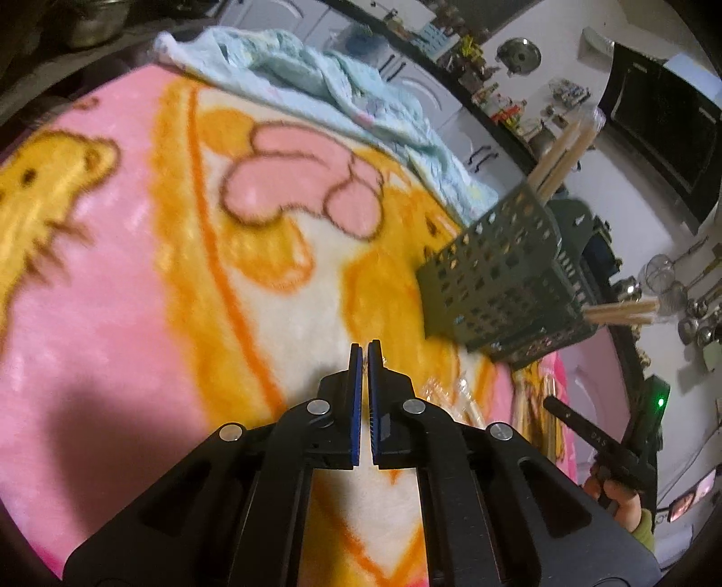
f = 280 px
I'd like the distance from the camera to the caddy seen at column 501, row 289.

16.2 centimeters

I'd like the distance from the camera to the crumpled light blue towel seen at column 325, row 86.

27.8 centimeters

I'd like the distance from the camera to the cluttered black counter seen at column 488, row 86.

134.5 centimeters

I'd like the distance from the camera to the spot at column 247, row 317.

12.5 centimeters

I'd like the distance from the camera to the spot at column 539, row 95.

130.5 centimeters

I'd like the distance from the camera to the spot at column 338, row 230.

19.8 centimeters

